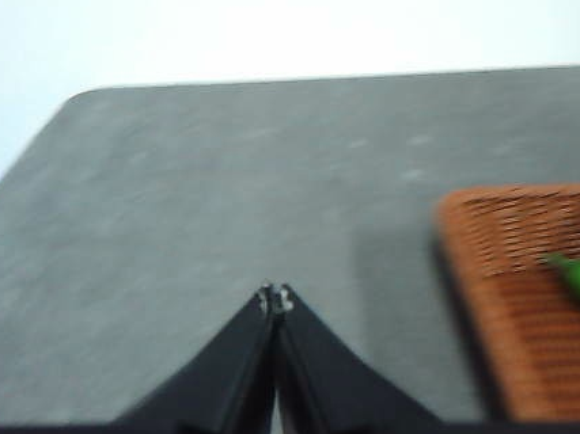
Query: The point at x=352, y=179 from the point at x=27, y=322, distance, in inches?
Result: ~12.2 in.
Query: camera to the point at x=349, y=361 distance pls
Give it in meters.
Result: ~0.097 m.
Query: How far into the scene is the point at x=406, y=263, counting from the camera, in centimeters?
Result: ~48.4 cm.
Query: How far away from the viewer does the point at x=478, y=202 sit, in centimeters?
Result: ~44.7 cm.
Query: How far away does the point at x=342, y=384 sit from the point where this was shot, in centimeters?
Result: ~9.0 cm.
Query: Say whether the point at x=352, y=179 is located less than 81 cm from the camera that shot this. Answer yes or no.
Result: Yes.
